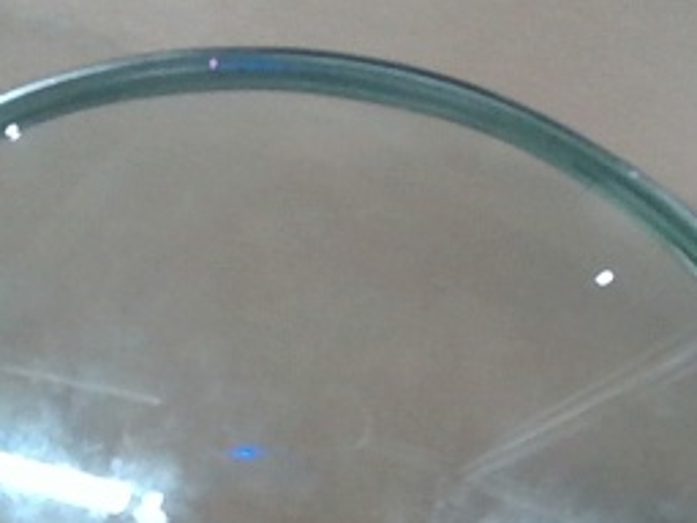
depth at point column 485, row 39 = 15 in
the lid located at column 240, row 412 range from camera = 17 in
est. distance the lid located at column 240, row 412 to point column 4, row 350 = 4 in
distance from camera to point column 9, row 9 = 15 in
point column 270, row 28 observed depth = 15 in
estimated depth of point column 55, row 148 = 16 in
